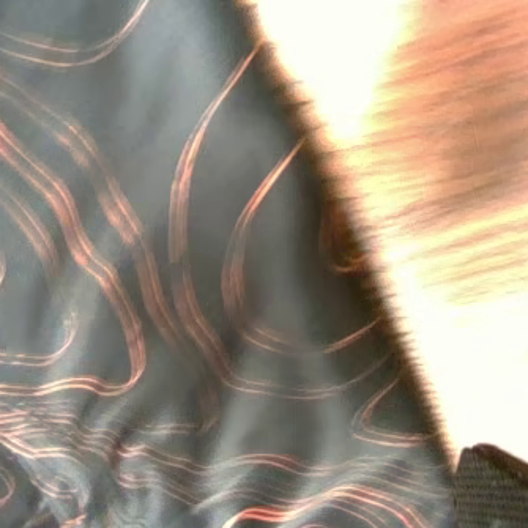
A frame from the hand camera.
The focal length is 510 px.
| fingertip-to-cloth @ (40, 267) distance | 3.8 inches |
